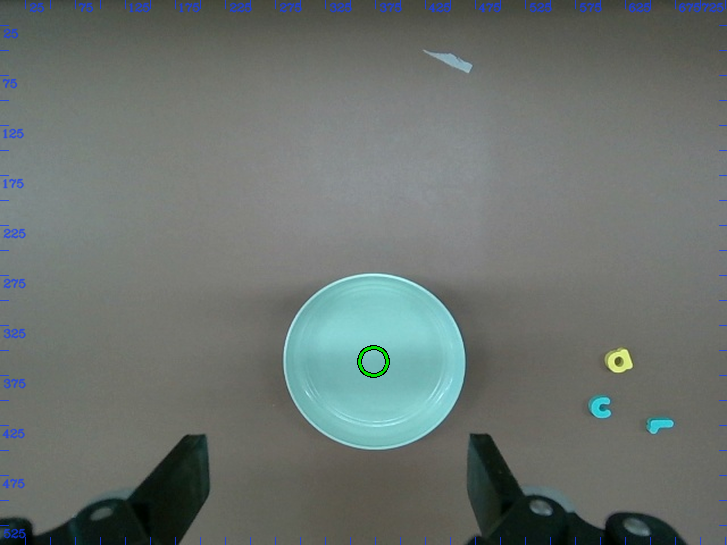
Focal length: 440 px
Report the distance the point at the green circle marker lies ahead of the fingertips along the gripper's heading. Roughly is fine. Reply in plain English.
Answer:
Around 332 mm to go.
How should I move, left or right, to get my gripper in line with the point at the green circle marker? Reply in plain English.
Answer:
Right, as far as I can tell.
